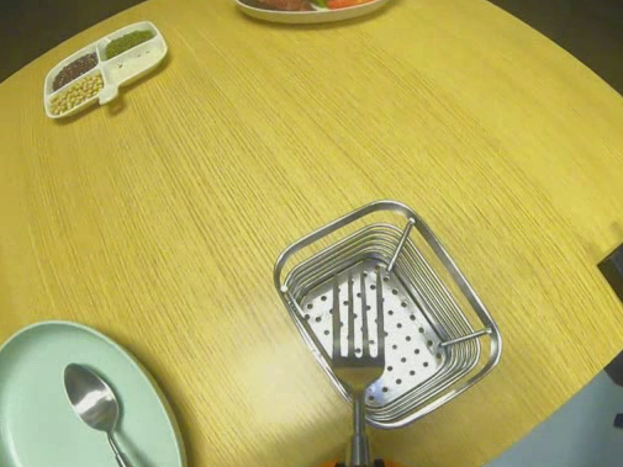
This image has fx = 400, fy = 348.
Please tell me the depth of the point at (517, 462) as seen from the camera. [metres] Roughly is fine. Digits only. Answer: 0.85
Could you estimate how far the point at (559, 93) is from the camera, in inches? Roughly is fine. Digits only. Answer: 13
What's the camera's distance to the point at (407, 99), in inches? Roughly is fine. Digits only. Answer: 13
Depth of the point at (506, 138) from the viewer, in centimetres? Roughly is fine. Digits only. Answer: 31
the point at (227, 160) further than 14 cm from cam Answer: yes
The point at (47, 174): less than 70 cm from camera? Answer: yes
